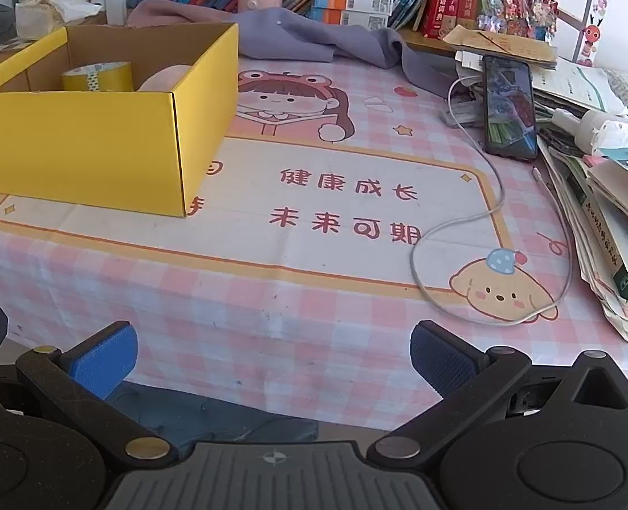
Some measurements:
Locate the tabletop with one point. Format: JSON -> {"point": [286, 300]}
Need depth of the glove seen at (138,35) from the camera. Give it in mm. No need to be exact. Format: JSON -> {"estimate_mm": null}
